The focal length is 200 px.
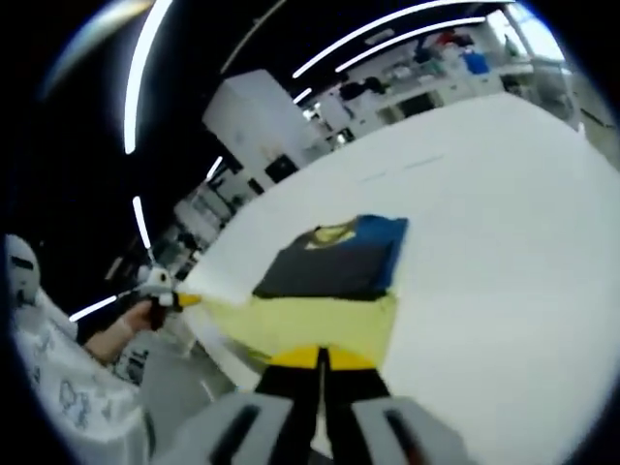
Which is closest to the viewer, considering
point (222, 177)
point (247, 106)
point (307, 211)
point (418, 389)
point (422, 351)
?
point (418, 389)

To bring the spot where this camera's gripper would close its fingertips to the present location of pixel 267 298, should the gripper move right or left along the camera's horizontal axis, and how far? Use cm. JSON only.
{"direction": "left", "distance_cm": 11.8}

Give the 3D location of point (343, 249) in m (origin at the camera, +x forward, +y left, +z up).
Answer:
(0.364, -0.044, 0.001)

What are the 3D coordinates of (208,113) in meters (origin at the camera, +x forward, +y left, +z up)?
(2.490, 1.862, 2.314)

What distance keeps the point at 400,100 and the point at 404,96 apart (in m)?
0.115

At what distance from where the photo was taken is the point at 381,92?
146.43 inches

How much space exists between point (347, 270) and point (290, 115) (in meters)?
3.344

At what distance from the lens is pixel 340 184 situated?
653mm

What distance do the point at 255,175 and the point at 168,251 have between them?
3529mm

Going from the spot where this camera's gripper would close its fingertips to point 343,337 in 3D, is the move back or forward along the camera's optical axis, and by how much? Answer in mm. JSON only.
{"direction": "forward", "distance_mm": 112}

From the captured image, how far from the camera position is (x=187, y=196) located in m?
4.870

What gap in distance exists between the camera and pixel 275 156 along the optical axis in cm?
277.6

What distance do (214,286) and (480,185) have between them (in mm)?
898

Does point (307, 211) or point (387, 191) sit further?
point (307, 211)

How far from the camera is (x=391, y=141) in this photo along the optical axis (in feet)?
2.222

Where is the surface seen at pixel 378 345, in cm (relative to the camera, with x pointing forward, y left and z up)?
(20.3, -6.6, -10.6)

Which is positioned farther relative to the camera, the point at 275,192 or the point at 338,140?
the point at 338,140

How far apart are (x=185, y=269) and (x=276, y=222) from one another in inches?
200.51

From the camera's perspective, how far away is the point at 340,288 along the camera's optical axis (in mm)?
298

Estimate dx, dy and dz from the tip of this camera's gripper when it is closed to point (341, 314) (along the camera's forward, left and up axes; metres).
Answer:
(0.141, -0.020, -0.033)

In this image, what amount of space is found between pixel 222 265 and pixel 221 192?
5.491 meters

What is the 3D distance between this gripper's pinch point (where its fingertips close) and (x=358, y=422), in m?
0.080

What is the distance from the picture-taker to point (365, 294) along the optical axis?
0.264m

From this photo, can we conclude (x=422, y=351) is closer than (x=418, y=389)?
No

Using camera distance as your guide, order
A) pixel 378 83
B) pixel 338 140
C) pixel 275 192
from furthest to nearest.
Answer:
pixel 378 83 > pixel 338 140 > pixel 275 192

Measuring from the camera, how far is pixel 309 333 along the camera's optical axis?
27.7 centimetres

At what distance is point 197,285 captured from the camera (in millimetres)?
988
